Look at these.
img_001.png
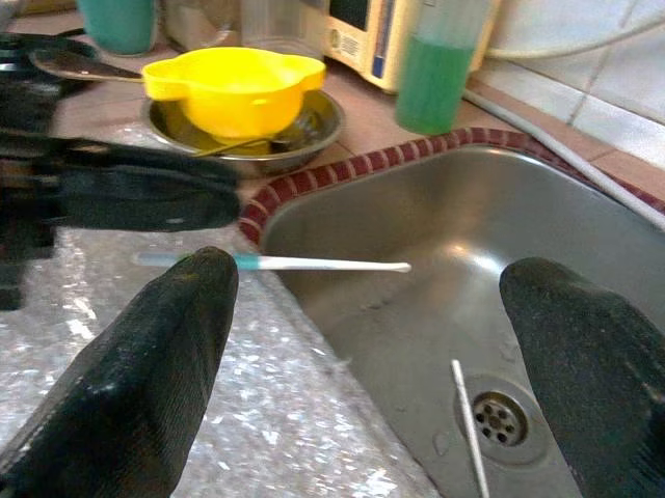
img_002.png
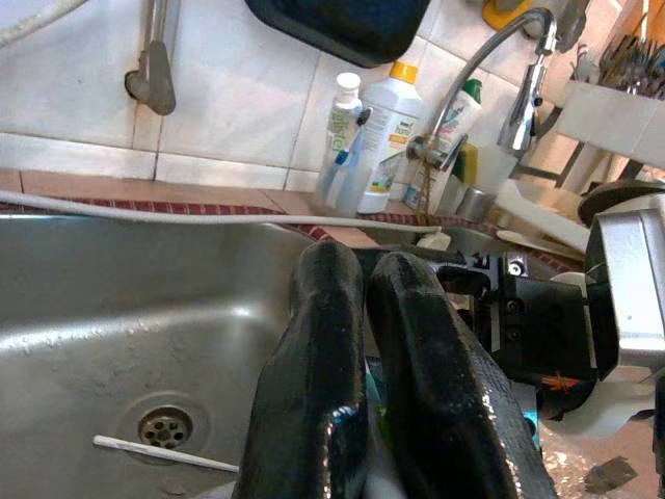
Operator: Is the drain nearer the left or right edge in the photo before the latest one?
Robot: right
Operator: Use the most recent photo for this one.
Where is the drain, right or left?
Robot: left
